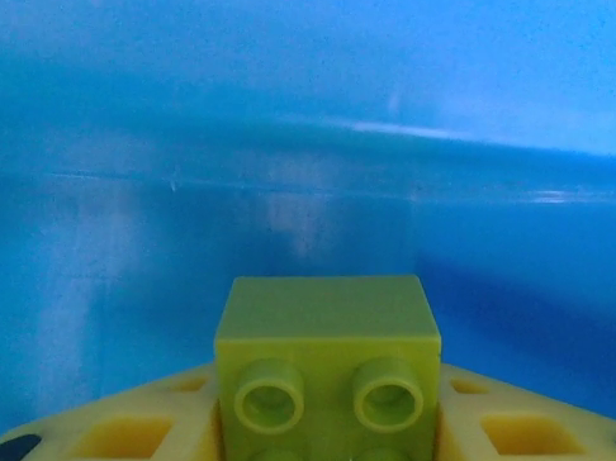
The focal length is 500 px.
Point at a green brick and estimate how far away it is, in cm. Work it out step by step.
Position in the image: (327, 334)
Opposite edges: (218, 390), (437, 390)
Apparent span = 437 - 218 = 219 px
Physical span: about 3.2 cm
Depth = focal length * physical span / apparent span = 500 * 3.2 / 219 = 7.3 cm
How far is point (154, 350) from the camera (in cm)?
12.9
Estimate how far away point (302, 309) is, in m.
0.077
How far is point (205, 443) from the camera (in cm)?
6.8
